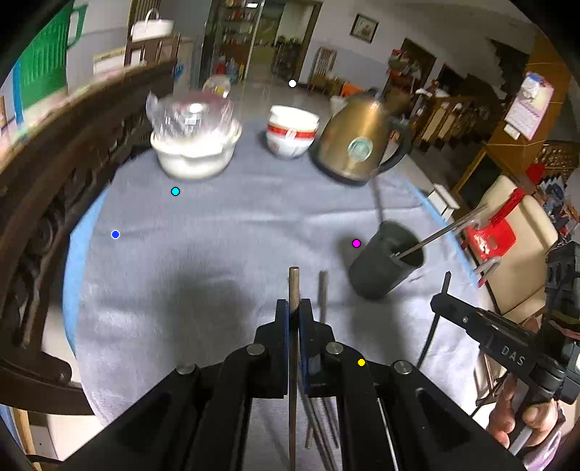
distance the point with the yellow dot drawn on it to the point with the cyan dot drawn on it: 41 centimetres
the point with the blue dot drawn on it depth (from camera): 28 centimetres
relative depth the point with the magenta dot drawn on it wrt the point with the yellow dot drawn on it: 32 centimetres
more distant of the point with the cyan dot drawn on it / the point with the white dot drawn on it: The point with the white dot drawn on it
